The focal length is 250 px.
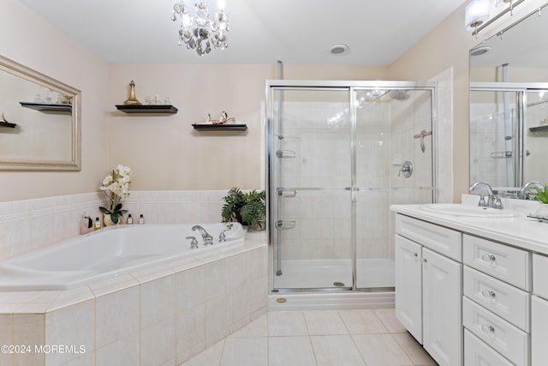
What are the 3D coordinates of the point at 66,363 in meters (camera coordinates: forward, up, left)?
(1.05, -0.76, 0.88)

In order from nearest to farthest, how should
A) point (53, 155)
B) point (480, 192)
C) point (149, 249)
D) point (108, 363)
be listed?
point (108, 363) < point (480, 192) < point (53, 155) < point (149, 249)

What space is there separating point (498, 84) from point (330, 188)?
137 cm

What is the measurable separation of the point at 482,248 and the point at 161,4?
2.45 m

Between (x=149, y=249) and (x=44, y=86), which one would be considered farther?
(x=149, y=249)

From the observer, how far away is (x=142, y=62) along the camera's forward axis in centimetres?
272

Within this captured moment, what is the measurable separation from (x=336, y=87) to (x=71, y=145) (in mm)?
2418

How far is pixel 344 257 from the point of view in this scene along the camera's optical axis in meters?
2.40

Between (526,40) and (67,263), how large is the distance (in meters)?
3.37

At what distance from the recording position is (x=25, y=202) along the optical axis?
178cm

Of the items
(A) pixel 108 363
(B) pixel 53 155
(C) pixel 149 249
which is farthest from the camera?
(C) pixel 149 249

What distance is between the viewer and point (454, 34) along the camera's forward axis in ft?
6.25

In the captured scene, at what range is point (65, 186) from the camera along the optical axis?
7.08 feet

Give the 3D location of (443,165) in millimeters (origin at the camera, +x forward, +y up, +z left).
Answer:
(2061, 143, -1407)

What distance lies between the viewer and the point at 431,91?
2.14 metres

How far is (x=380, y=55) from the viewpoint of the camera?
8.51ft

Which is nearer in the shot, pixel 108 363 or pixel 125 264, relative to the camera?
pixel 108 363

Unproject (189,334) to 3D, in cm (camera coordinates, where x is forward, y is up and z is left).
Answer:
(153, -93, 52)

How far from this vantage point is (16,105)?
5.67ft

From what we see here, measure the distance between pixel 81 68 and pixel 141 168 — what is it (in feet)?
3.53

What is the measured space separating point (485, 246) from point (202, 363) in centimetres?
162

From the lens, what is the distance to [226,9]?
186 centimetres
